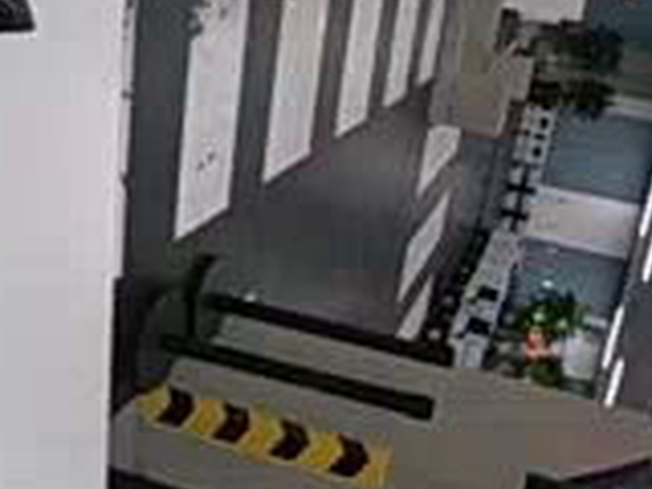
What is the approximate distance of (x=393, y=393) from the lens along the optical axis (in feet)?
8.32

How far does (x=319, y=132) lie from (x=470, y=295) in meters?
6.68

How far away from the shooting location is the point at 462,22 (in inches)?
264.52

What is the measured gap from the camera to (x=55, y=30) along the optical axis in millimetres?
604

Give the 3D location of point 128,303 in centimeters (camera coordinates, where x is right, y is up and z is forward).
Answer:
(-56.3, -17.0, 254.0)

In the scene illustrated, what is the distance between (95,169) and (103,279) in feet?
0.34

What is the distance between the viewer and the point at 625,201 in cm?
1467.1

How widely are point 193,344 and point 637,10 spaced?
43.608 ft

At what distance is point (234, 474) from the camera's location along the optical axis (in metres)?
2.77

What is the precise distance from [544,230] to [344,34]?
11.81 m

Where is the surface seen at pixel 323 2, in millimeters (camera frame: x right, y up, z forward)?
(-6, 979, 3595)

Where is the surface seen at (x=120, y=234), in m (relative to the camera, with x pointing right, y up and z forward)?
(-0.554, 0.027, 2.406)

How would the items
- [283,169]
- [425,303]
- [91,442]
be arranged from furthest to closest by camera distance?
[425,303] → [283,169] → [91,442]

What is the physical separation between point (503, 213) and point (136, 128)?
13.29 m

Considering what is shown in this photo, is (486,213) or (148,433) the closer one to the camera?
(148,433)

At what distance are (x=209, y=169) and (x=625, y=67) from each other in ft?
42.10

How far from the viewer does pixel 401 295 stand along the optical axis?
7.55 meters

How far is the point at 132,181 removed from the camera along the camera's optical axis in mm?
2390

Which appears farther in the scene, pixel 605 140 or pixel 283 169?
pixel 605 140

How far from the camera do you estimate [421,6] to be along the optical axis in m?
5.47

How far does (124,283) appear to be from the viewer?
97.98 inches

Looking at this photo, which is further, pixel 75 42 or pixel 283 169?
pixel 283 169

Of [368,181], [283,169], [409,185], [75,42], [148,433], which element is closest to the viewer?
[75,42]
